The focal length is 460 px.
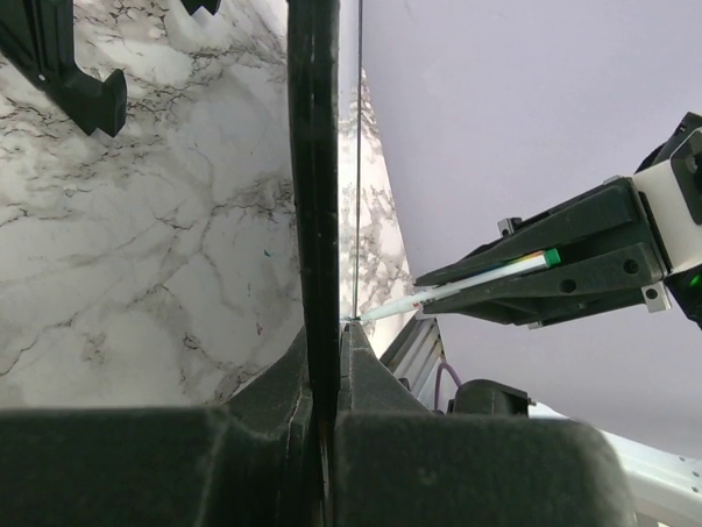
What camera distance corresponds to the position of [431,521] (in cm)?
2.9

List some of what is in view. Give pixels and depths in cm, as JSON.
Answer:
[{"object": "marker", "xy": [493, 275], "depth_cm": 26.6}]

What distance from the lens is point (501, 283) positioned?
0.857ft

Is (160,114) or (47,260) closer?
(47,260)

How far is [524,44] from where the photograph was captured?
25.08 inches

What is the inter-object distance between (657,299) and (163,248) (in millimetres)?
274

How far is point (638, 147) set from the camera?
61.4 centimetres

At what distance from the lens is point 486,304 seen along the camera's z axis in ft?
0.92

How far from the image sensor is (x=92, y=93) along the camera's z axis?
20.5 centimetres

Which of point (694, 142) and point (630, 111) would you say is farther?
point (630, 111)

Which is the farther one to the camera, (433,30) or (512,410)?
(433,30)

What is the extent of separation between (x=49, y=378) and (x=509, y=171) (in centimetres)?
63.9

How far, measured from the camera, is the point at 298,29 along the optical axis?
63 mm

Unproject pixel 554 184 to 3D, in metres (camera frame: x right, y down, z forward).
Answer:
(0.297, -0.115, 0.663)

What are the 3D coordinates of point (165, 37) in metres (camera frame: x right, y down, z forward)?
(-0.117, -0.143, 0.290)

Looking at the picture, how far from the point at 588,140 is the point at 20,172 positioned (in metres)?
0.66

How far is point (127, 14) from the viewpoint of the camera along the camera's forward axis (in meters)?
0.26
